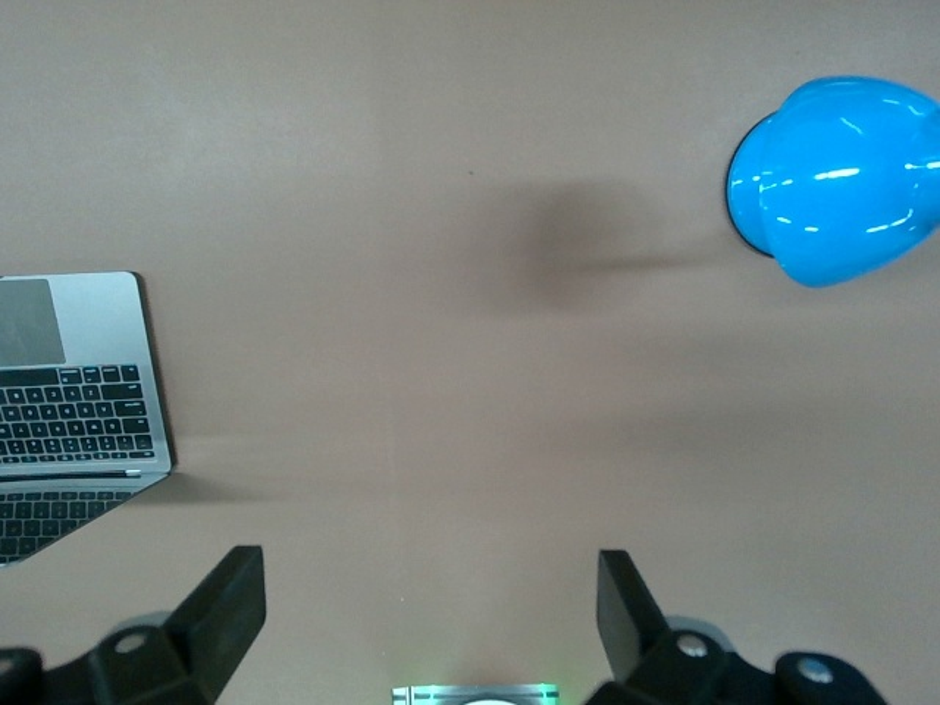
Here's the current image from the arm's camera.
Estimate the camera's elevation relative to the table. about 55.6 centimetres
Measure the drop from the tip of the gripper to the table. about 41.0 centimetres
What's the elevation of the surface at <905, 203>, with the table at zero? about 26.4 centimetres
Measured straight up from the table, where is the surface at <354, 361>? about 0.0 centimetres
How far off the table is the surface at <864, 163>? about 25.7 centimetres
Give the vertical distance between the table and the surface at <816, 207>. about 24.2 centimetres
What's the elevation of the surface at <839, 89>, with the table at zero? about 23.8 centimetres
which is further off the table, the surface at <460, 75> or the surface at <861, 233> the surface at <861, 233>
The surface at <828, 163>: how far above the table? about 24.6 centimetres
